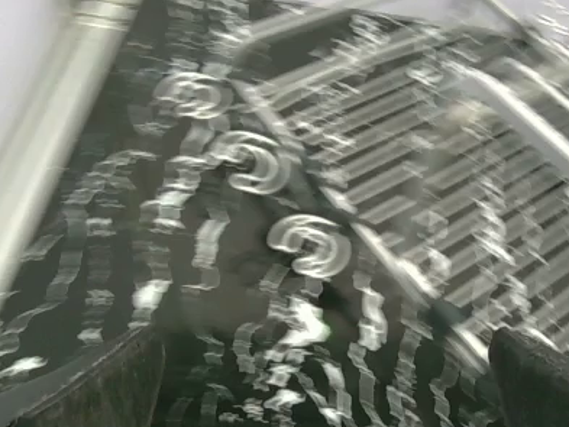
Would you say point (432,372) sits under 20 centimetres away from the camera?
No.
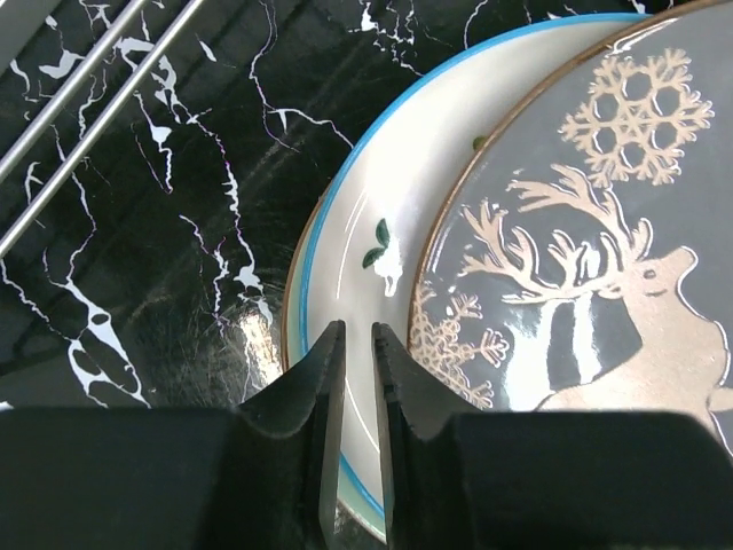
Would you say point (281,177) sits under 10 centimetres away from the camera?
No.
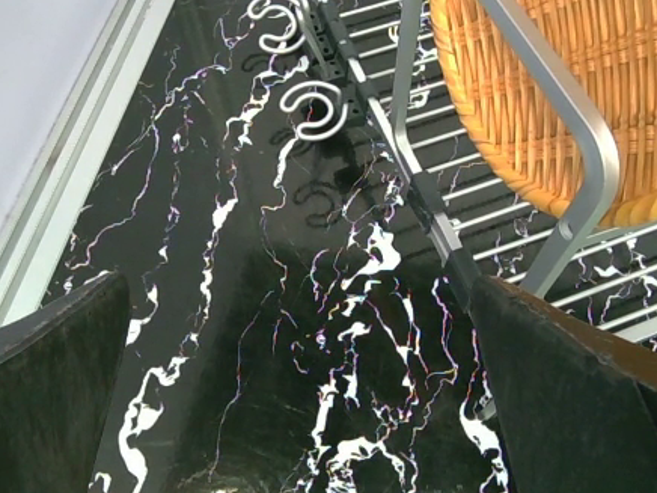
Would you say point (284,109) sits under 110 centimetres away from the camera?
Yes.
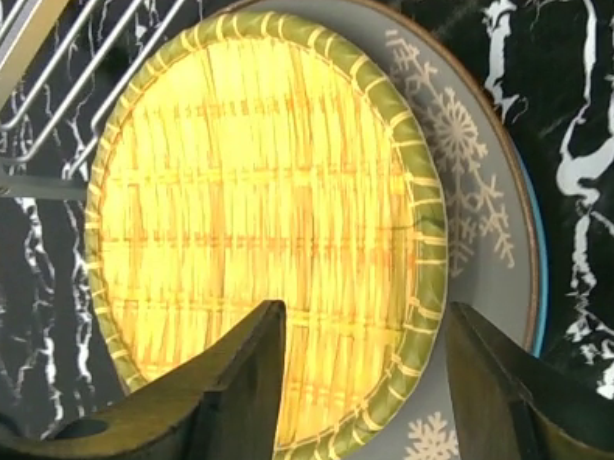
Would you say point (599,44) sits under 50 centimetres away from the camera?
Yes.
